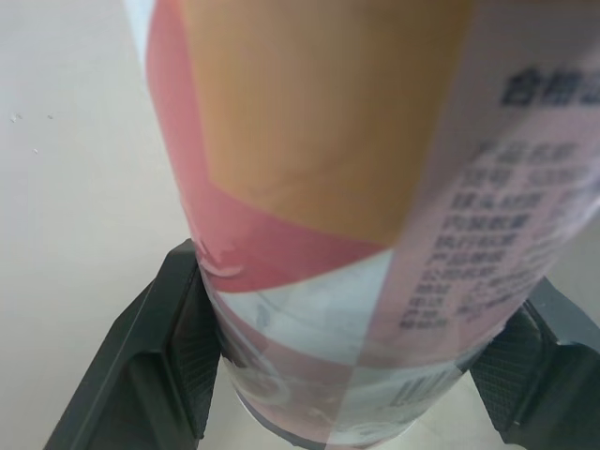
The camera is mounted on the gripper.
Question: What is the direct line distance between the spot at pixel (502,352) and the tube at (337,187), in centimeters? Answer in a sentence.
Answer: Measured in 3D, the distance from the spot at pixel (502,352) to the tube at (337,187) is 4.7 cm.

Question: How much farther from the camera is the spot at pixel (207,401) than the tube at (337,187), in centimeters? Answer in a sentence.
Answer: Compared with the tube at (337,187), the spot at pixel (207,401) is farther from the lens by 2.6 cm.

Question: Please determine whether the spot at pixel (390,202) is closer to the camera than the spot at pixel (502,352).
Answer: yes

Question: Distance, the spot at pixel (532,176) to the spot at pixel (207,401), in centimeters? Answer in a sentence.
Answer: Between the spot at pixel (532,176) and the spot at pixel (207,401), the distance is 6.5 cm.

Question: What is the Euclidean distance between the spot at pixel (361,16) and the spot at pixel (390,202), in centimeters? Answer in a sentence.
Answer: Going straight from the spot at pixel (361,16) to the spot at pixel (390,202) covers 2.0 cm.

